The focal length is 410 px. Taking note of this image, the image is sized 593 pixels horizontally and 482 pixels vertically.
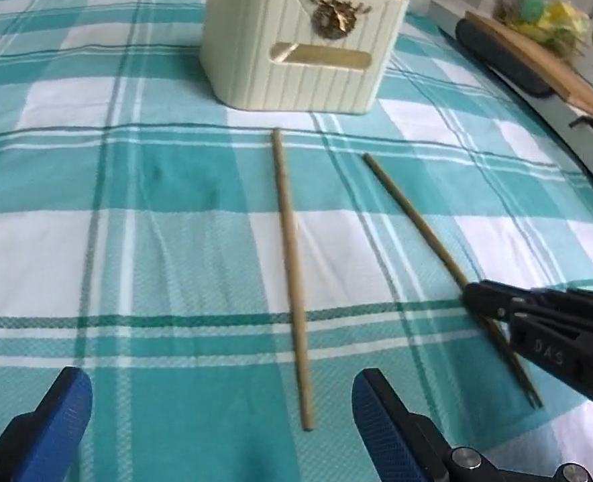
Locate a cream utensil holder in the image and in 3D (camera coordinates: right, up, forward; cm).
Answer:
(300,35), at (0.9, 16.4, 30.5)

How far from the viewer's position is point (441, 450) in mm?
81

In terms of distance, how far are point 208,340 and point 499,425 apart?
0.17 metres

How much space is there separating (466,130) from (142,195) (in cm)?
36.6

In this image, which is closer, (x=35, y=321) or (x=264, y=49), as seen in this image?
(x=35, y=321)

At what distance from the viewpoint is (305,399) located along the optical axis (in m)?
0.19

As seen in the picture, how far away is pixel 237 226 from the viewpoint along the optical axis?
250 millimetres

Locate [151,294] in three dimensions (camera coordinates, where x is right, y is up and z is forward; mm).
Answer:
(-74, -28, 203)

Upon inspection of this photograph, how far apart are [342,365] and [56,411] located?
0.15 m

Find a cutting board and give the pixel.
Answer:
(551, 63)

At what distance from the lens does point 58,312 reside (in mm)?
180

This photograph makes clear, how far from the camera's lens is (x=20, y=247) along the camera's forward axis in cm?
19.8

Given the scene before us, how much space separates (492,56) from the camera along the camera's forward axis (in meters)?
0.62

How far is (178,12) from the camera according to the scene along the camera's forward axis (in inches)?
19.37

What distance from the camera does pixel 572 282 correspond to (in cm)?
31.3

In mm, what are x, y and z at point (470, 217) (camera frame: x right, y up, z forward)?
(147, 21, 326)

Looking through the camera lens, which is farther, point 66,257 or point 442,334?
point 442,334

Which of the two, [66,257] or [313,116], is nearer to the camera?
[66,257]

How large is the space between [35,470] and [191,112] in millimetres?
303

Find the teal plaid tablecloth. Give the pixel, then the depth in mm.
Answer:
[21,222], 209 mm
